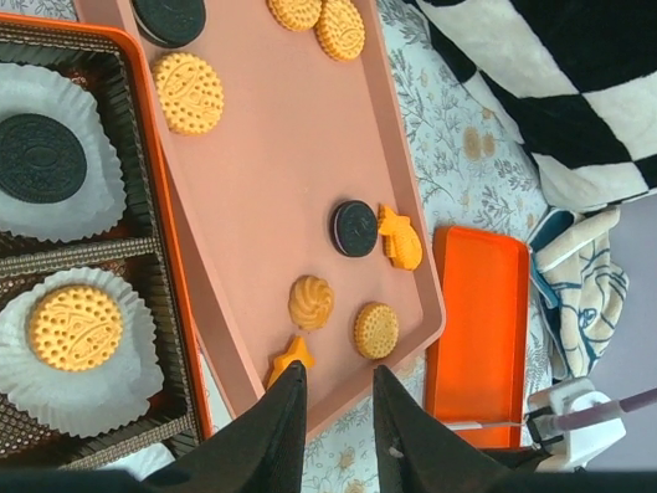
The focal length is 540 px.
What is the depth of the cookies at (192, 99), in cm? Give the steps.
Real size ≈ 4.7 cm
Endpoints: (180, 51), (200, 132)
Size in the image = sqrt((200 - 180)^2 + (132 - 51)^2) = 83 px
Depth = focal length * real size / size in the image = 540 * 4.7 / 83 = 30.6 cm
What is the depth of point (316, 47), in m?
0.411
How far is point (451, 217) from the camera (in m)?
0.590
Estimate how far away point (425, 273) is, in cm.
50.6
